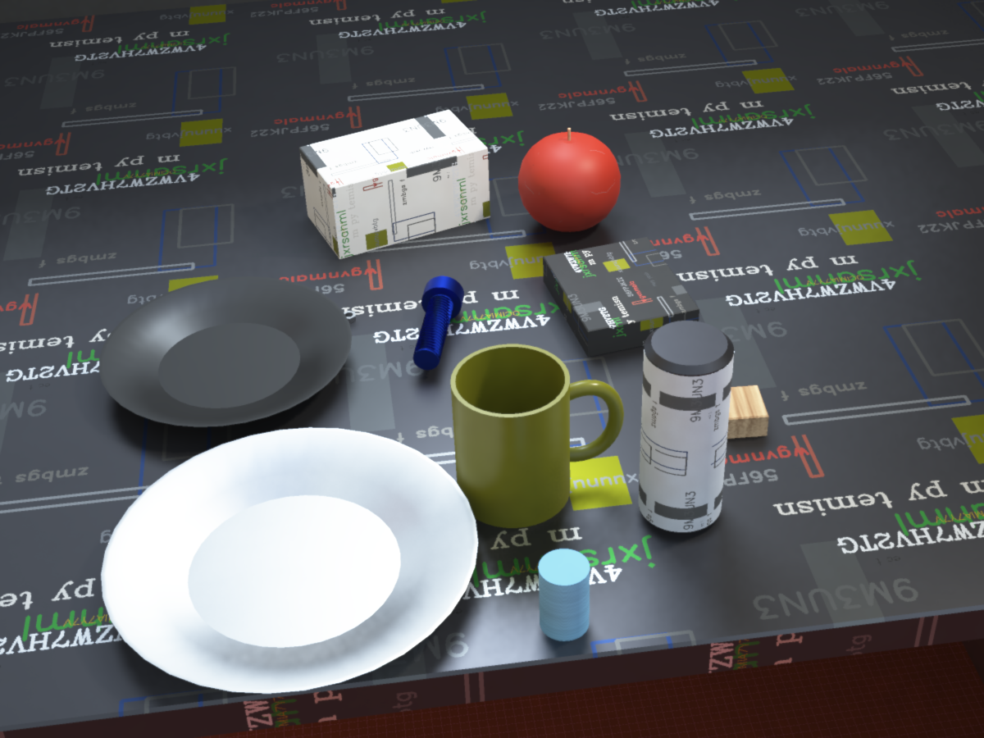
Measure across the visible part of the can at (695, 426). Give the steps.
Real size ≈ 5.2 cm
Edges: (641, 425), (727, 428)
Size in the image = √((727 - 641)² + (428 - 425)²) = 86 px
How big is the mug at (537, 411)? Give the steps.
Real size ≈ 11.2 cm
Edges: (533, 347), (545, 521)
Size in the image = √((545 - 533)² + (521 - 347)²) = 174 px
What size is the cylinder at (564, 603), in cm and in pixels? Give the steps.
Real size ≈ 5.5 cm
Edges: (564, 548), (564, 640)
Size in the image = 640 - 548 = 92 px
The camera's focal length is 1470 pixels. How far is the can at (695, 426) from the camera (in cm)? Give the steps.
Distance from the camera = focal length × real size / size in the image = 1470 × 5.2 / 86 = 88.9 cm
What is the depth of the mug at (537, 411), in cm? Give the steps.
Distance from the camera = focal length × real size / size in the image = 1470 × 11.2 / 174 = 94.6 cm
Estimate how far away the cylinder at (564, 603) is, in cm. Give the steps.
Distance from the camera = focal length × real size / size in the image = 1470 × 5.5 / 92 = 87.9 cm
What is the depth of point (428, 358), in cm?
106.4
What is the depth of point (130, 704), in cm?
84.0
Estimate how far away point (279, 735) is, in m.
1.761
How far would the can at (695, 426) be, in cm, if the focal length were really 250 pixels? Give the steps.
Distance from the camera = focal length × real size / size in the image = 250 × 5.2 / 86 = 15.1 cm
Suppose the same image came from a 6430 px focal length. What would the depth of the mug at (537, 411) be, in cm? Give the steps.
Distance from the camera = focal length × real size / size in the image = 6430 × 11.2 / 174 = 413.9 cm
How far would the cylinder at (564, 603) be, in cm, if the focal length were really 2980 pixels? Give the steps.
Distance from the camera = focal length × real size / size in the image = 2980 × 5.5 / 92 = 178.2 cm
